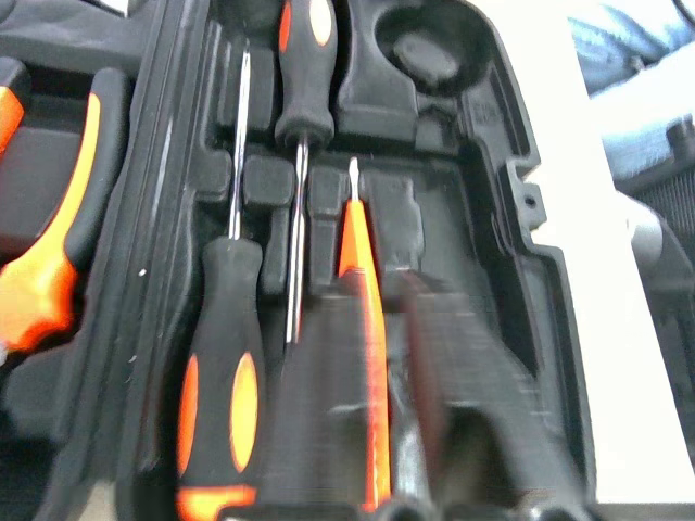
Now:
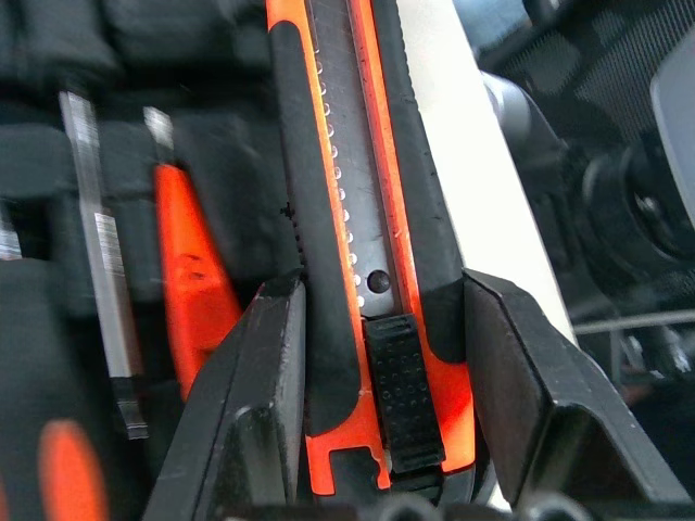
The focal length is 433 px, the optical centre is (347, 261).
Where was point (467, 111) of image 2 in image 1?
[596, 215]
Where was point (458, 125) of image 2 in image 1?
[586, 225]
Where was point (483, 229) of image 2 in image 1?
[597, 318]
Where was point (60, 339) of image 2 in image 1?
[259, 301]
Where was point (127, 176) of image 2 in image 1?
[327, 204]
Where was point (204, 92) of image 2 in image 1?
[387, 160]
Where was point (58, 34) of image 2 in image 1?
[305, 108]
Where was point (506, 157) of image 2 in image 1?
[629, 261]
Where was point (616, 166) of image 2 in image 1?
out of view
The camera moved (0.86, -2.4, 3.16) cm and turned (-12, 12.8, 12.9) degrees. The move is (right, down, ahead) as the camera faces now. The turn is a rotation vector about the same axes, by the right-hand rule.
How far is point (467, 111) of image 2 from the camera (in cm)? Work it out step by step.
Same point in image 1: (596, 215)
Lens distortion: small
Without the rotation = (596, 215) rotated by (12, -12.8, -12.9) degrees = (465, 86)
Parallax in y = 86 - 111 = -25 px
Pixels from centre = 86 - 261 = -175 px
Depth = (focal length × move down - pixels from centre × move ahead) / parallax = (433 × (-2.4) - (-175) × 3.16) / (-25) = (-1039.2 - (-553)) / (-25) = -486.2 / (-25) = 19.4 cm
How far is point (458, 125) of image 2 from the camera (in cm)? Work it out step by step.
Same point in image 1: (586, 225)
Lens distortion: small
Without the rotation = (586, 225) rotated by (12, -12.8, -12.9) degrees = (458, 98)
Parallax in y = 98 - 125 = -27 px
Pixels from centre = 98 - 261 = -163 px
Depth = (focal length × move down - pixels from centre × move ahead) / parallax = (433 × (-2.4) - (-163) × 3.16) / (-27) = (-1039.2 - (-515.08)) / (-27) = -524.12 / (-27) = 19.4 cm
